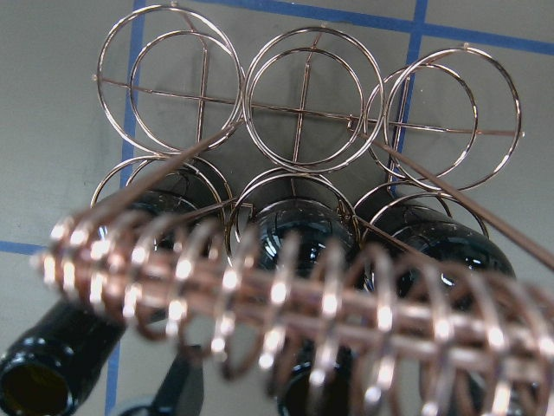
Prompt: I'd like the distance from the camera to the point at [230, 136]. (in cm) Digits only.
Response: 35.4

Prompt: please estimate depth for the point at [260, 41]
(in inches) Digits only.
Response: 13.3

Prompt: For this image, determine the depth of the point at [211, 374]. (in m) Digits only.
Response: 0.395

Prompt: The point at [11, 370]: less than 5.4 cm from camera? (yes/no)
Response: no

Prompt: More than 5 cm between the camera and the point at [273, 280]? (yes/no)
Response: yes

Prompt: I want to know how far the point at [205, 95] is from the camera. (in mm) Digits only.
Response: 345

